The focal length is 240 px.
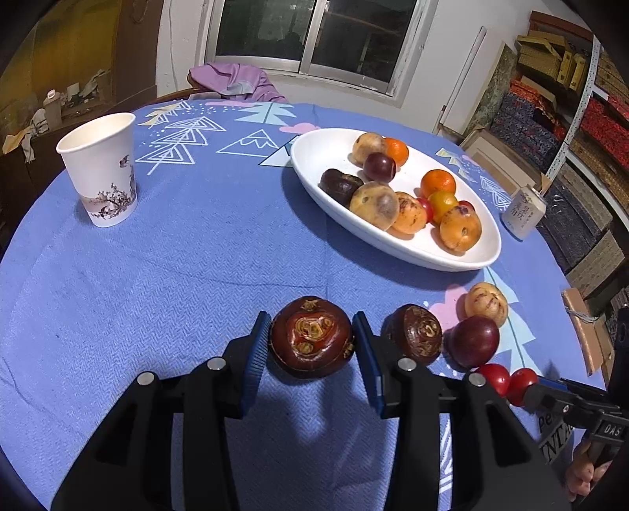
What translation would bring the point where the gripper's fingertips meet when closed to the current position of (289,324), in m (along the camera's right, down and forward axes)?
(-0.010, -0.004, -0.021)

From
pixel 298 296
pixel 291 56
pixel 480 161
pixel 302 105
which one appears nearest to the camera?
pixel 298 296

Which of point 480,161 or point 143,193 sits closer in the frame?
point 143,193

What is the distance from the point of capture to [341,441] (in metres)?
0.102

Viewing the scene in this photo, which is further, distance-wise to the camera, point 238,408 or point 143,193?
point 143,193

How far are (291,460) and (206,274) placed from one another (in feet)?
0.411

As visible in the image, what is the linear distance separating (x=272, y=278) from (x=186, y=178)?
151 mm

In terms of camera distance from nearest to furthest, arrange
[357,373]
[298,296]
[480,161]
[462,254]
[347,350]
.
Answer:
1. [347,350]
2. [357,373]
3. [298,296]
4. [462,254]
5. [480,161]

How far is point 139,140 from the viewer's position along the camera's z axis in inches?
10.18

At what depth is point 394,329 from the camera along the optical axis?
0.138m

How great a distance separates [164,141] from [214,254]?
0.759 ft

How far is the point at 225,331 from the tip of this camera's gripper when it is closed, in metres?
0.050

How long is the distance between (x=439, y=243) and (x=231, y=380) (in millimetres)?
222

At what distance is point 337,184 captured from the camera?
201mm

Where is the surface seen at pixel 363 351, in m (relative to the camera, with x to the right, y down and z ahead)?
(0.022, 0.039, 0.096)

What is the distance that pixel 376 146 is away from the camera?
10.35 inches

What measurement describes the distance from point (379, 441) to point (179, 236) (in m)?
0.195

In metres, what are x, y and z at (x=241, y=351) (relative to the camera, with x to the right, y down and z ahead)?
(-0.027, 0.036, 0.087)

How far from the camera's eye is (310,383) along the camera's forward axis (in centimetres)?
12.2

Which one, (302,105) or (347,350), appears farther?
(302,105)

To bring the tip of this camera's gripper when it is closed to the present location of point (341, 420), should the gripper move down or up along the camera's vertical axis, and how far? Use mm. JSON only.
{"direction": "down", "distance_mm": 53}

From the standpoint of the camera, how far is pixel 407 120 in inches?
48.15

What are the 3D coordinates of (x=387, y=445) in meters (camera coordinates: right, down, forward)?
(0.043, 0.106, 0.102)

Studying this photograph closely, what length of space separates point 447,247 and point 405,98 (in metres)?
1.368

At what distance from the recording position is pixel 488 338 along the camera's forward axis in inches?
4.90

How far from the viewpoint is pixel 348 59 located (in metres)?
1.023

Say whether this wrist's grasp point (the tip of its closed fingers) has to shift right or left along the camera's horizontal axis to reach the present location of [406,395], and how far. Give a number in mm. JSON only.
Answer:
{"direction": "right", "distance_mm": 31}
